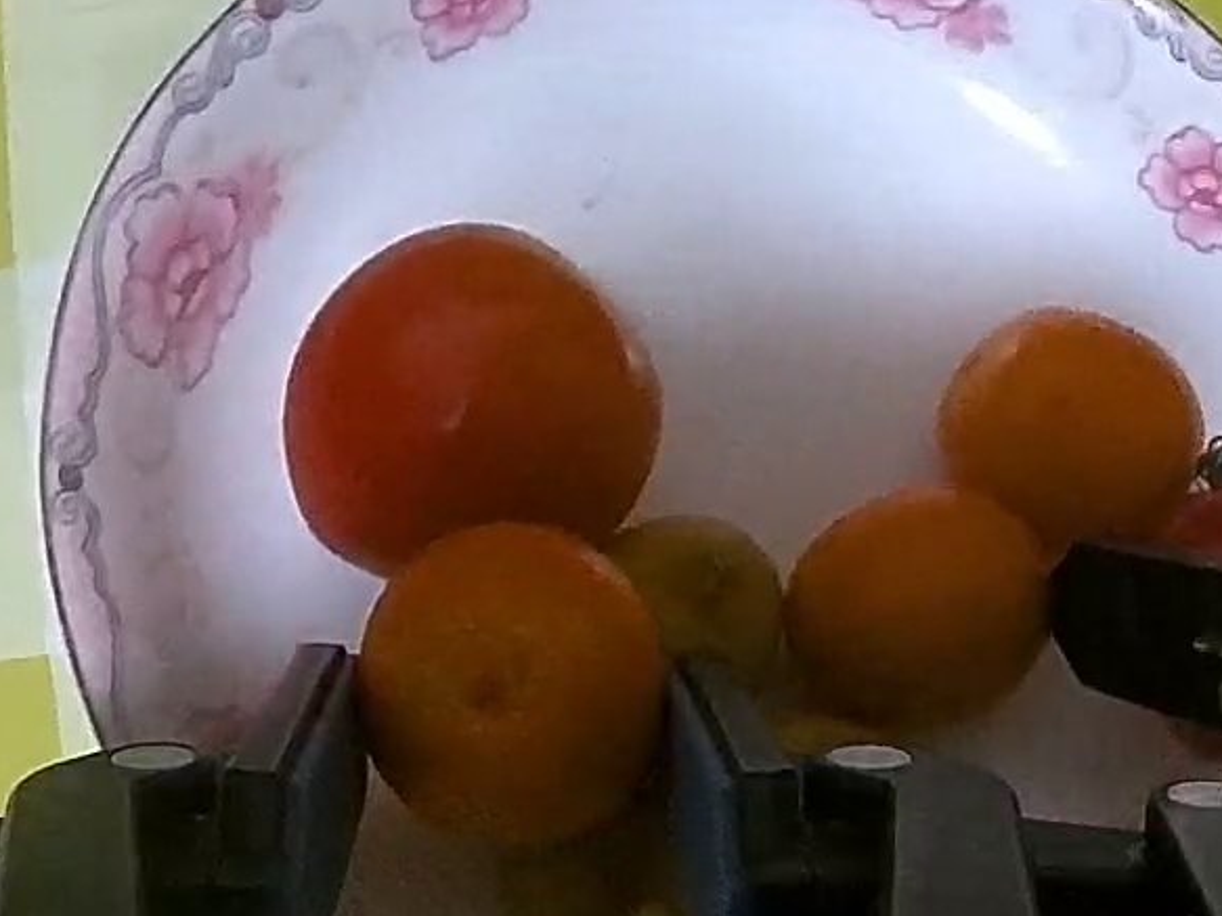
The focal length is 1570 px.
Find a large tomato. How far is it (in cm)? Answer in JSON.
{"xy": [468, 386], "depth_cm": 16.8}
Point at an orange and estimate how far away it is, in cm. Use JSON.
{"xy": [510, 675], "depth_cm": 13.7}
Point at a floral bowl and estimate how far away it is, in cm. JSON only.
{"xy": [740, 3], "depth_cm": 22.9}
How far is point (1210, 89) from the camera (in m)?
0.214
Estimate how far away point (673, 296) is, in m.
0.217
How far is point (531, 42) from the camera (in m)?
0.223
